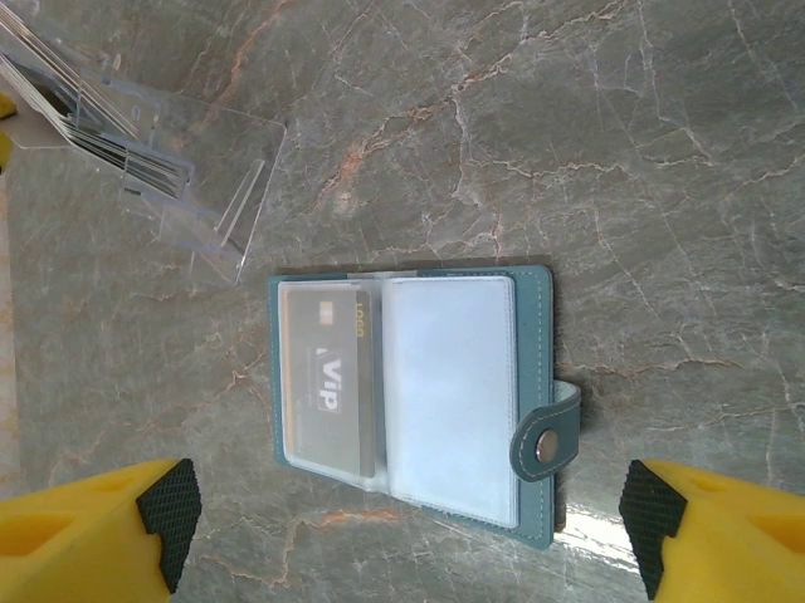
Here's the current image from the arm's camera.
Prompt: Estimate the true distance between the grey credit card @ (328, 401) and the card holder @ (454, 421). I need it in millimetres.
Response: about 70 millimeters

